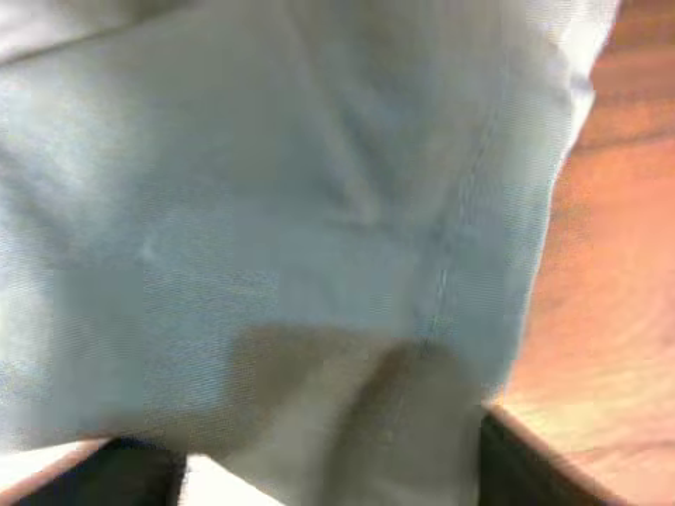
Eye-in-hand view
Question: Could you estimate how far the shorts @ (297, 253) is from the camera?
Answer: 10.5 cm

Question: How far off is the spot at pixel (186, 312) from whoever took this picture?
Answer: 10.4 cm

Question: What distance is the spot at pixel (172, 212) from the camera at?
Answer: 10.1 cm

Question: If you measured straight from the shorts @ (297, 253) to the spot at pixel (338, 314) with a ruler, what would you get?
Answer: 1.7 cm

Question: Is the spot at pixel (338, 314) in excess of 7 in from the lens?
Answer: nope

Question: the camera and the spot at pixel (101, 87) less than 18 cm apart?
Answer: yep

